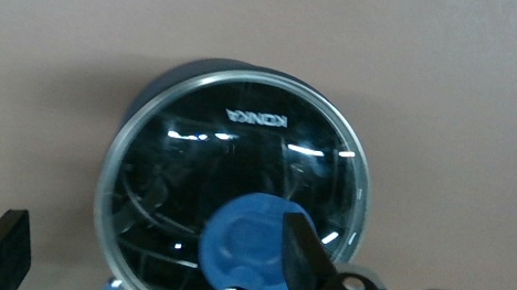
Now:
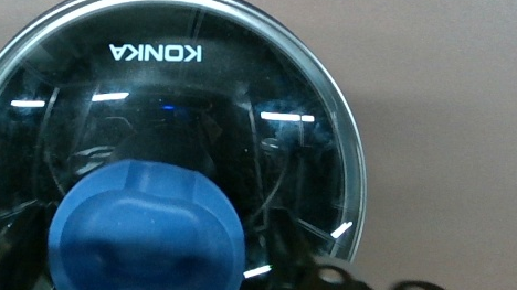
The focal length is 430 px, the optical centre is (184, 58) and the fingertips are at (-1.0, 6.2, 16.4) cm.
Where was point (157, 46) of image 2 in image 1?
[258, 114]
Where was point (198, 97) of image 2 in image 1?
[282, 148]
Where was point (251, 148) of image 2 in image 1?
[310, 183]
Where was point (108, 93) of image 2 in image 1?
[224, 141]
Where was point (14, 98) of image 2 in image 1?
[154, 137]
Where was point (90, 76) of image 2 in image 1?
[211, 129]
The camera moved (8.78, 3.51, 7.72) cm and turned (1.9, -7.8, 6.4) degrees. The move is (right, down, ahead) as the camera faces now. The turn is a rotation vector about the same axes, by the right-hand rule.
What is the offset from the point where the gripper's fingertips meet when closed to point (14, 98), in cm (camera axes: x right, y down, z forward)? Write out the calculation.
In image 1: (154, 137)
Lens distortion: small
Without the rotation = (154, 137) rotated by (-1.9, 7.8, -6.4) degrees = (222, 152)
Parallax in x = 222 − 14 = 208 px
Pixels from centre = 222 − 184 = 38 px
Depth = (focal length × move right − pixels from centre × move ahead) ÷ parallax = (430 × 8.78 − 38 × 7.72) ÷ 208 = (3775.4 − 293.36) ÷ 208 = 3482.04 ÷ 208 = 16.7 cm
Right of the camera = (x − centre x) × depth ÷ focal length = (14 − 184) × 16.7 ÷ 430 = -6.6 cm
Down from the camera = (y − centre y) × depth ÷ focal length = (98 − 58) × 16.7 ÷ 430 = 1.6 cm
From the fingertips = (right, down, depth) − fingertips = (-6.6, 1.6, 16.7) − (-1.0, 6.2, 16.4) = (-5.6, -4.6, 0.3) cm
Is that point where the fingertips would close? no
